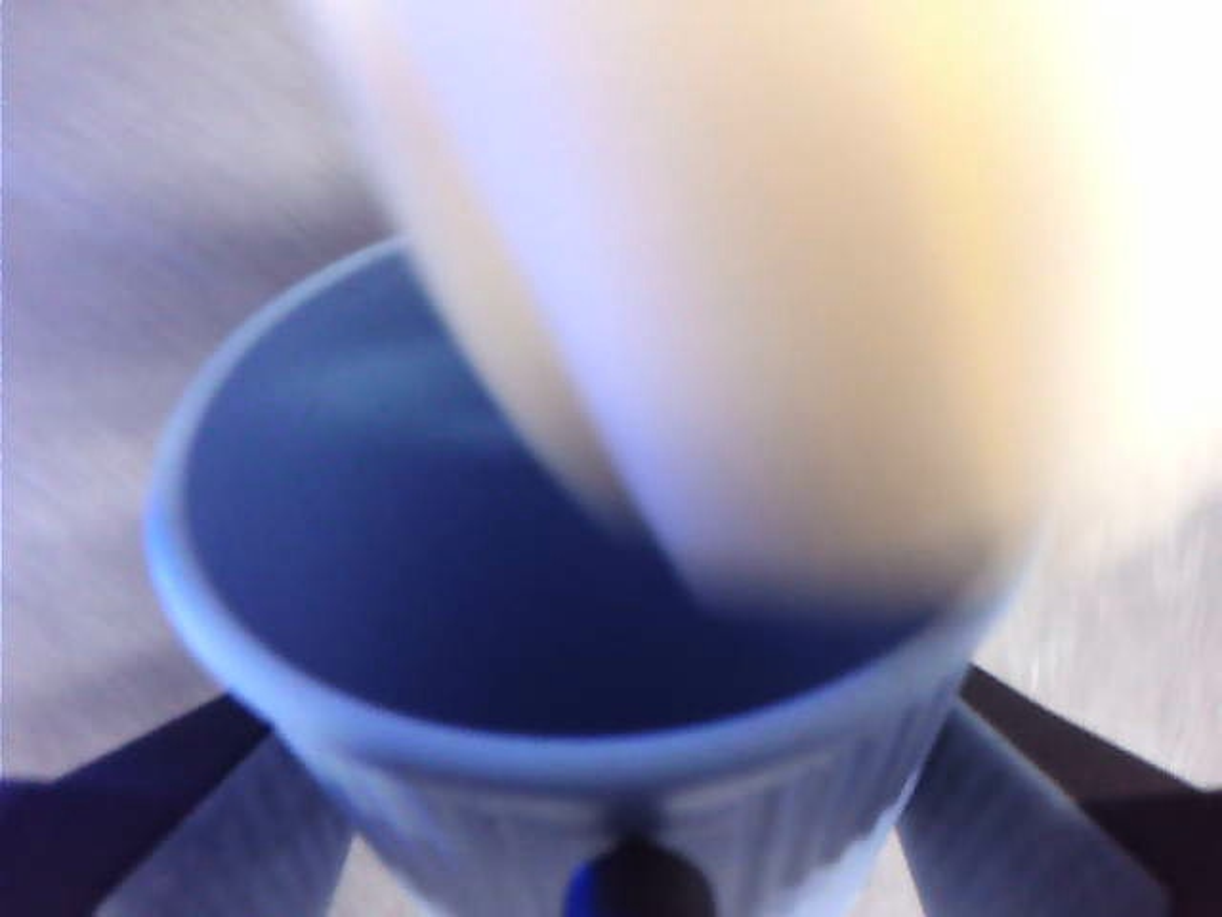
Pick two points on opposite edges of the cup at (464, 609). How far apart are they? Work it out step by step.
Actual size ≈ 6.4 cm
Opposite edges: (167, 435), (875, 850)
Apparent size = √((875 - 167)² + (850 - 435)²) = 821 px
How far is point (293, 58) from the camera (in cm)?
12.6
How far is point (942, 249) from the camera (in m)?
0.197
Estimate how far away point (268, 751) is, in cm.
7.3
